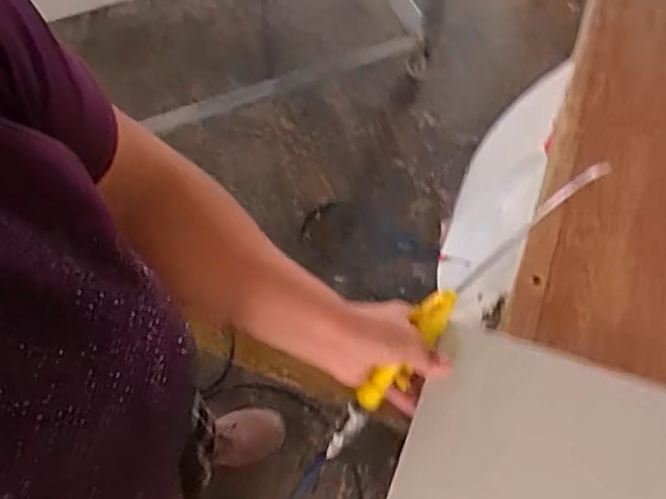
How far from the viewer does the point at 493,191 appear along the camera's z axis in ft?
3.380

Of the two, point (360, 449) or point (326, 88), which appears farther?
point (326, 88)

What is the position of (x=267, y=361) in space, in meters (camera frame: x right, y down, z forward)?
(-0.139, 0.238, 1.439)

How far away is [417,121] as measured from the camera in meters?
1.712

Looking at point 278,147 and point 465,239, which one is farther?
point 278,147

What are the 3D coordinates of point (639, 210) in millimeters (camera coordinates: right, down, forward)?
(337, -43, 742)

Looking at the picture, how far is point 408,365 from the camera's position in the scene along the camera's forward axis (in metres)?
0.616

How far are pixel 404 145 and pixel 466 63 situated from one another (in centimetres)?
26.9

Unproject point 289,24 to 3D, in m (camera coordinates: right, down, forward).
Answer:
(-0.122, -0.640, 1.918)

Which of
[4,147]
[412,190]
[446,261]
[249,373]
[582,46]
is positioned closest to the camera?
[4,147]

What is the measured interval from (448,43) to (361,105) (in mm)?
266

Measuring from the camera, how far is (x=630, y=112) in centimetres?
80.2

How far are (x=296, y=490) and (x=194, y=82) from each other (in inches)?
42.08

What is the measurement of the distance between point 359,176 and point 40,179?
1374 millimetres

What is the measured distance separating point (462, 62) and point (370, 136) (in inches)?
11.96

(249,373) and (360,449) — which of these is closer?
(360,449)

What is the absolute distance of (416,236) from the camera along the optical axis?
155.4 centimetres

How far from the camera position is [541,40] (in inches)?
70.14

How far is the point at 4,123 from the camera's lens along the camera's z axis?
255mm

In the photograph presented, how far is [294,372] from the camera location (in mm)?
1420

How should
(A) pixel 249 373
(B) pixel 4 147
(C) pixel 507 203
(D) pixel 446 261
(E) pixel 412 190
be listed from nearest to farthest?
(B) pixel 4 147, (C) pixel 507 203, (D) pixel 446 261, (A) pixel 249 373, (E) pixel 412 190

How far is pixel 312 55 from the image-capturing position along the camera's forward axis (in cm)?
187.6

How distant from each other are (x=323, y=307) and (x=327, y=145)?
1215 mm
